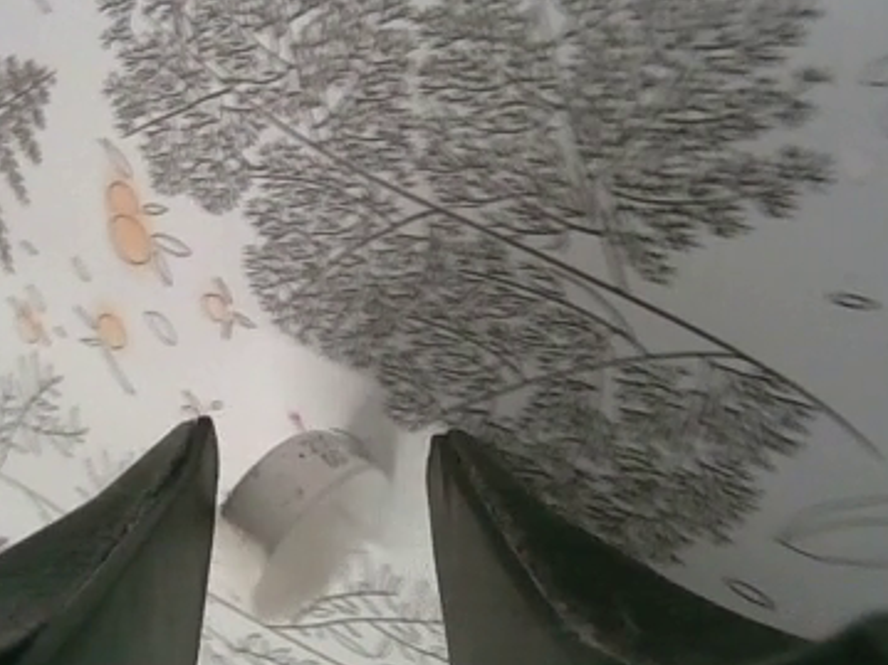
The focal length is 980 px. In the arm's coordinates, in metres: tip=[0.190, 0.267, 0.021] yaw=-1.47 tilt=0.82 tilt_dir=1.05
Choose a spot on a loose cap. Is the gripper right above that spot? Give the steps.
Loose cap: at (310, 498)
Where the gripper would land: (322, 447)
Offset right in the image ~ 0.002 m
Offset up in the image ~ -0.005 m
Image right, in the arm's axes = (cos(yaw), sin(yaw)) = (cos(-1.47), sin(-1.47)) = (0.101, -0.995)
Image up, in the arm's axes = (-sin(yaw), cos(yaw)) = (0.995, 0.101)
Move = offset right * image right + offset up * image up = 0.002 * (0.101, -0.995) + (-0.005) * (0.995, 0.101) = (-0.005, -0.002) m
Goal = tip + move = (0.190, 0.267) + (-0.005, -0.002) = (0.185, 0.265) m
Distance to move = sqrt((-0.005)**2 + (-0.002)**2) = 0.005 m
Lined up (within 0.02 m)? 0.005 < 0.02, so yes
